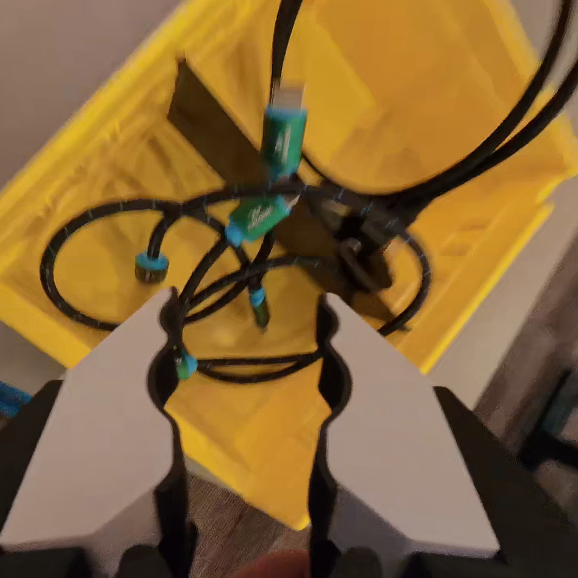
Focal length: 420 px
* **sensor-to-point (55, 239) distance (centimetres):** 19.8
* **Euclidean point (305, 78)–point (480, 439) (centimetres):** 29.2
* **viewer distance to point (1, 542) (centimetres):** 5.3
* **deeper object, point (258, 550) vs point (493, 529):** point (258, 550)
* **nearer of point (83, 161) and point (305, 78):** point (83, 161)
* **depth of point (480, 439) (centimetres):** 8.1
